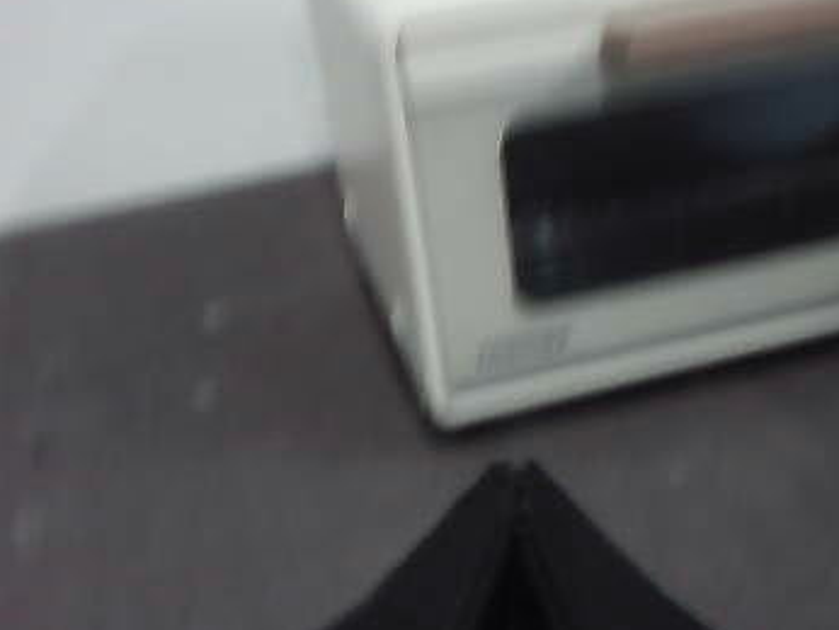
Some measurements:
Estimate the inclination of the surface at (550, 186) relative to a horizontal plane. 87°
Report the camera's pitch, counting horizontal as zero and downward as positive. 31°
